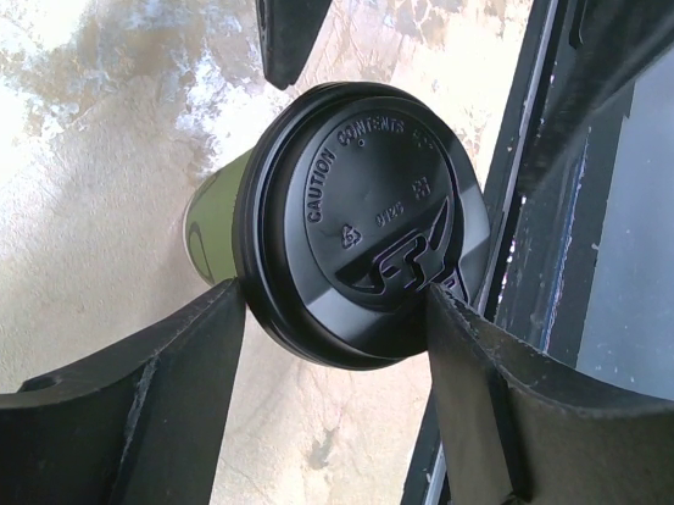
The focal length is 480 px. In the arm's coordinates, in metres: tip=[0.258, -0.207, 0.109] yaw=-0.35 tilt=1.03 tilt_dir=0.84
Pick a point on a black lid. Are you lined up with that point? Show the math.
Black lid: at (361, 209)
Where the gripper would land if it went straight down: (333, 294)
Offset right in the picture: about 0.000 m
Offset up in the picture: about 0.026 m
Picture right, in the arm's axes = (cos(yaw), sin(yaw)) = (cos(-0.35), sin(-0.35)) = (0.939, -0.343)
Picture up, in the arm's axes = (-sin(yaw), cos(yaw)) = (0.343, 0.939)
Move = offset right * picture right + offset up * picture up = 0.000 * (0.939, -0.343) + 0.026 * (0.343, 0.939) = (0.009, 0.024) m
Goal = tip + move = (0.258, -0.207) + (0.009, 0.024) = (0.267, -0.183) m
Length of the move = sqrt(0.009^2 + 0.024^2) = 0.026 m
Lined up (within 0.02 m)? 0.026 >= 0.02, so no
